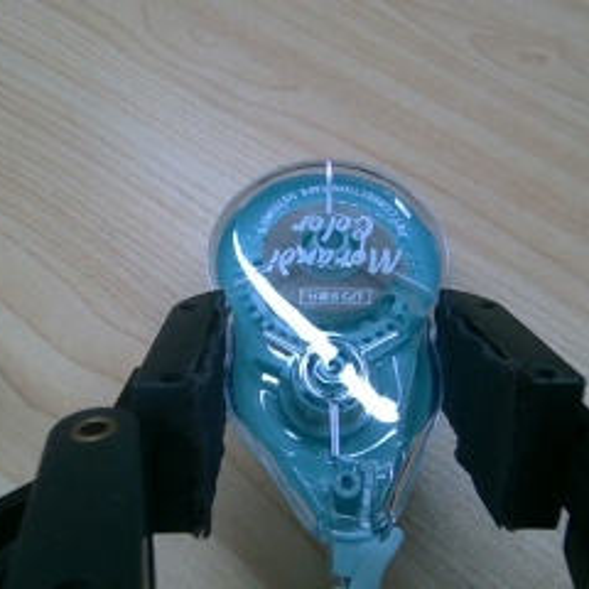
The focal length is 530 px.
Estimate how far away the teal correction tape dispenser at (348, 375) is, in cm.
9.5
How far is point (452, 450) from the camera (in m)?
0.118
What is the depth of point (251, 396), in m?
0.092
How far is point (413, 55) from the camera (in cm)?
18.5
